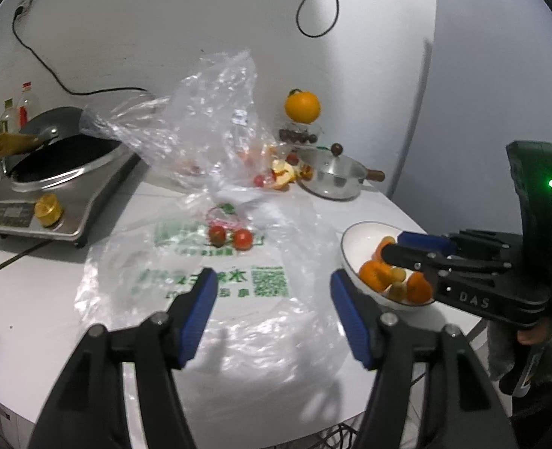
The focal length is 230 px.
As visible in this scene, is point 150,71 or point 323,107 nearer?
point 150,71

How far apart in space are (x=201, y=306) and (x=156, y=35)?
687mm

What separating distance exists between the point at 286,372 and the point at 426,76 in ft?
3.529

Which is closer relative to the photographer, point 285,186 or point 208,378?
point 208,378

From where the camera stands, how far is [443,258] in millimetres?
130

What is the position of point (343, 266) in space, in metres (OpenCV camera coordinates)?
(0.090, 0.056, 0.295)

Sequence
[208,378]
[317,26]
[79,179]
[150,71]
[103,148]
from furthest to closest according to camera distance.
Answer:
1. [317,26]
2. [150,71]
3. [103,148]
4. [79,179]
5. [208,378]

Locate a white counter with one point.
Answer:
(48, 296)

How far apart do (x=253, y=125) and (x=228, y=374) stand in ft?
1.305

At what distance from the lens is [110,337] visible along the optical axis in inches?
2.52

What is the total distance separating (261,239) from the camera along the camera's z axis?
0.340m

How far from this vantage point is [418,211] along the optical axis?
62.2 centimetres

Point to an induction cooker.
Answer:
[67,202]

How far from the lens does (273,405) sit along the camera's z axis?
152mm

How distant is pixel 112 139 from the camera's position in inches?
13.34

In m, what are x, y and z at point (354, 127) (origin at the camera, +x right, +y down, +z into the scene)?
(0.286, -0.347, 0.746)

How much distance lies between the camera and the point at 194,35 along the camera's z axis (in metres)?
0.438

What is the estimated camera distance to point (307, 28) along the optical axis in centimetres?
49.9

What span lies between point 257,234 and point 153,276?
157mm
